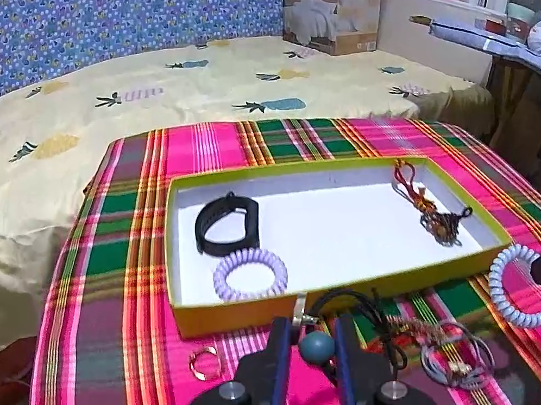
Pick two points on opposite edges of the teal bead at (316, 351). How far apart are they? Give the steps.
True size ≈ 1.3 cm
Edge pixels: (316, 330), (316, 366)
Size in the image = 366 - 330 = 36 px
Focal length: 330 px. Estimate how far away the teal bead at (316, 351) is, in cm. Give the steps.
Distance = focal length × true size / size in the image = 330 × 1.3 / 36 = 11.9 cm
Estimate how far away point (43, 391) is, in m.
0.146
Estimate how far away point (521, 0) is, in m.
0.961
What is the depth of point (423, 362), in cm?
20.1
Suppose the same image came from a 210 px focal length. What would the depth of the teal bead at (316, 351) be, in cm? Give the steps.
Distance = focal length × true size / size in the image = 210 × 1.3 / 36 = 7.6 cm
